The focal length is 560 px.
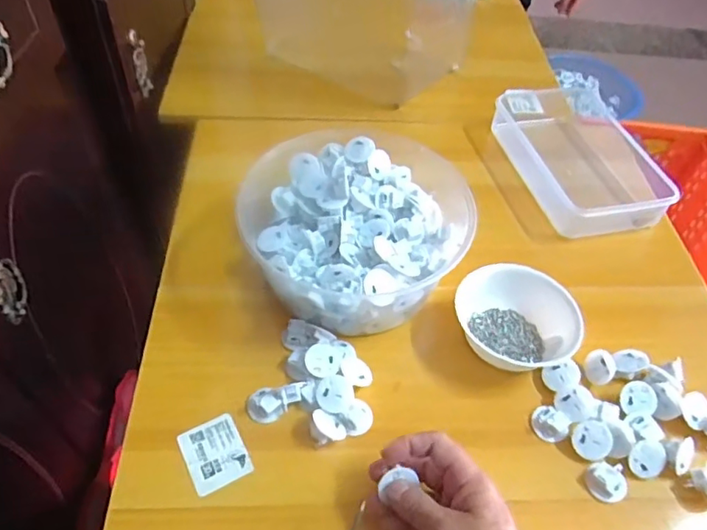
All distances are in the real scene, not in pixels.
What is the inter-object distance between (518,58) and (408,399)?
0.606 m

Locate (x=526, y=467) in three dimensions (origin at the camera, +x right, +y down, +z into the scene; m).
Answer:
(0.151, 0.176, 0.488)

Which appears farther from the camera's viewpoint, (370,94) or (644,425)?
(370,94)

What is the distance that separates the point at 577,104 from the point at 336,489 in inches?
44.15

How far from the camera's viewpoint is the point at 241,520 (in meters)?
0.444

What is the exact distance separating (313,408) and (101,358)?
0.431 metres

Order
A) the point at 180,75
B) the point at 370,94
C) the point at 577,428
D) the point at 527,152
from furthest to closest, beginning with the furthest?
the point at 180,75 → the point at 370,94 → the point at 527,152 → the point at 577,428

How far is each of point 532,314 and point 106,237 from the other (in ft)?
1.891

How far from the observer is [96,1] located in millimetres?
609

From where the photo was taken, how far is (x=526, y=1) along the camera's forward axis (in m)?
1.306

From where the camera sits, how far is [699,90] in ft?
4.743

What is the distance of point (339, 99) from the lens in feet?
2.680

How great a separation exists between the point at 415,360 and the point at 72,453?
47.6cm

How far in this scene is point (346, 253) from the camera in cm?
54.6

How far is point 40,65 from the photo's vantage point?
22.05 inches

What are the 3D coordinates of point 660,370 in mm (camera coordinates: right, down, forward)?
(284, 98, 520)

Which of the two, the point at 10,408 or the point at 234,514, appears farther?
the point at 10,408

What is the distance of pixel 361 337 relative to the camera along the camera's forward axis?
0.551 m

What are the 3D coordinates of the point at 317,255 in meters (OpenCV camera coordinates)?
(-0.036, -0.010, 0.561)

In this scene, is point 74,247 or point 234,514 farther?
point 74,247

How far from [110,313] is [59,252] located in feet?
0.547

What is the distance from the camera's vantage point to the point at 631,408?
1.674 ft

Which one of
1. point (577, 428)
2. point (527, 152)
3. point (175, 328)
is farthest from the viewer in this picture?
point (527, 152)
